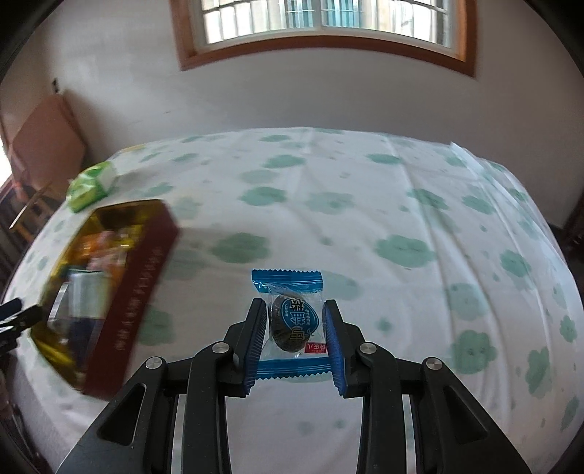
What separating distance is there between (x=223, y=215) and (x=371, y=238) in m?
0.183

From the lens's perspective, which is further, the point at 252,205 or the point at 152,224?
the point at 252,205

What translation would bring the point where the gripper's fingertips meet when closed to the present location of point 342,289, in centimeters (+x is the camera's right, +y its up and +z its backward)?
(4.4, -0.2, -7.0)

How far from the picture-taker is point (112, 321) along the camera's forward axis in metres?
0.144

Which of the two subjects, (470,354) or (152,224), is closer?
(470,354)

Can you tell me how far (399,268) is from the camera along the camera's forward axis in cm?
20.8

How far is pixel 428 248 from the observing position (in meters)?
0.221

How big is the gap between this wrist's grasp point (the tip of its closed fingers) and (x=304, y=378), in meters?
0.067

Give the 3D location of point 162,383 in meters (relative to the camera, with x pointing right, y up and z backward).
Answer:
(-0.044, -0.046, -0.056)

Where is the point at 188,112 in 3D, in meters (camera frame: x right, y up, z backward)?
(-0.628, 0.814, -1.078)

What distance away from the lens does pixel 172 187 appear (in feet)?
1.135

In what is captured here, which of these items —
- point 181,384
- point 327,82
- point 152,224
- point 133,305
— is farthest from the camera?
point 327,82

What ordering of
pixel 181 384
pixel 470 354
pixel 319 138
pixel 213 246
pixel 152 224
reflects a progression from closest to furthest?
pixel 181 384
pixel 470 354
pixel 152 224
pixel 213 246
pixel 319 138

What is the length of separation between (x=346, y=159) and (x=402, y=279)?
0.782ft

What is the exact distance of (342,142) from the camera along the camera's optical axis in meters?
0.407

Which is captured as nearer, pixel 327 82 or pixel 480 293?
pixel 480 293

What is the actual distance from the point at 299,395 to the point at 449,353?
134 millimetres

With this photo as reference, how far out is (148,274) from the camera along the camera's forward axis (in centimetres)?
20.2

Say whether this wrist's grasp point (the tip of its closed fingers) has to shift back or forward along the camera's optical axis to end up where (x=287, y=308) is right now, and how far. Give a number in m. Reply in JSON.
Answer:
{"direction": "back", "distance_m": 0.022}

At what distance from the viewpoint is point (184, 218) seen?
11.23 inches

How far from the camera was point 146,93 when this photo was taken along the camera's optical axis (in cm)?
98.6

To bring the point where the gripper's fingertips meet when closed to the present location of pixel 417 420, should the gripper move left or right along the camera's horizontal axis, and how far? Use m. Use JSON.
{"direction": "right", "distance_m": 0.042}

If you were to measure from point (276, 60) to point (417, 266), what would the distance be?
1.113 metres

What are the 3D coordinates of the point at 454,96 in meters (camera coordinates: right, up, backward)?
(0.782, 0.731, -0.683)

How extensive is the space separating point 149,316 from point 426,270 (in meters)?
0.291

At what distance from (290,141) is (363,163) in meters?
0.161

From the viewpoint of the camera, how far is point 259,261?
0.228 m
